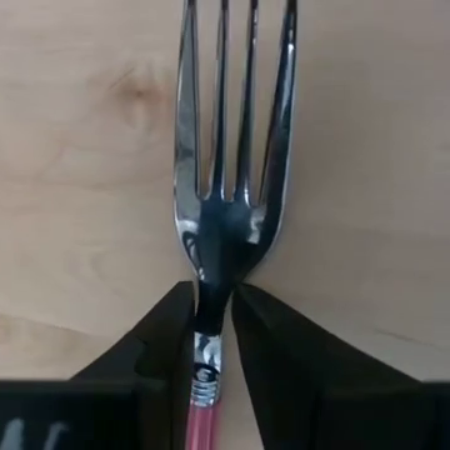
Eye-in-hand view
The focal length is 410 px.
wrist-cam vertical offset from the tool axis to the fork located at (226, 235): up: 20 millimetres
